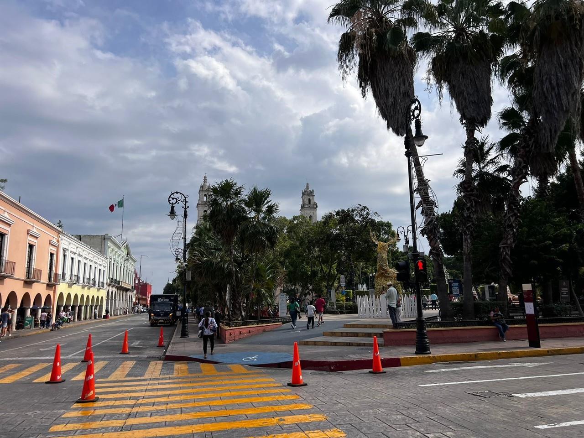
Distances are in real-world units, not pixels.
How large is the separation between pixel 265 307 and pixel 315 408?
970 inches

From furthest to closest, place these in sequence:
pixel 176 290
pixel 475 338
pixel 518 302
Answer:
1. pixel 176 290
2. pixel 518 302
3. pixel 475 338

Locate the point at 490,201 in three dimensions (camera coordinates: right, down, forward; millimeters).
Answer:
(9582, -847, 19469)

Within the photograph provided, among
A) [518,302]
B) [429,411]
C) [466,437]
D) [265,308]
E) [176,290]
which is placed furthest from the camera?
[176,290]

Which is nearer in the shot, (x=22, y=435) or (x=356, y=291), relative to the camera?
(x=22, y=435)

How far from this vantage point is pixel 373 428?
5223 mm

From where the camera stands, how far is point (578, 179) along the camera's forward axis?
68.9ft

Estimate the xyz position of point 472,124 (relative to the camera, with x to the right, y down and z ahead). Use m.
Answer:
(7.84, -4.10, 17.50)

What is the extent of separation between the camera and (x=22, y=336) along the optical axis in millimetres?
27609

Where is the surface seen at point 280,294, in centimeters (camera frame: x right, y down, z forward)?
(-79, 538, 2861)

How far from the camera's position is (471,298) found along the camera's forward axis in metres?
16.4

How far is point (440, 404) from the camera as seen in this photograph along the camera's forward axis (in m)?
6.43

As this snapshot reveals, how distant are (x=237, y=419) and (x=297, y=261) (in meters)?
43.7

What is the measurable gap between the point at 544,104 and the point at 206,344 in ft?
52.4

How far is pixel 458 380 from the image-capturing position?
8.51 m

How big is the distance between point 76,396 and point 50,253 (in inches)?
1459

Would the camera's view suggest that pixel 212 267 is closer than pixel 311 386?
No

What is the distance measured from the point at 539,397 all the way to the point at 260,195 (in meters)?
18.1

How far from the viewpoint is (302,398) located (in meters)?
7.19

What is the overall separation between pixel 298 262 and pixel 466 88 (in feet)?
114

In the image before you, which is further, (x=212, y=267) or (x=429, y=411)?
(x=212, y=267)

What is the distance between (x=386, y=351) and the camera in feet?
42.4

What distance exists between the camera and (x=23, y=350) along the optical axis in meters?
17.9
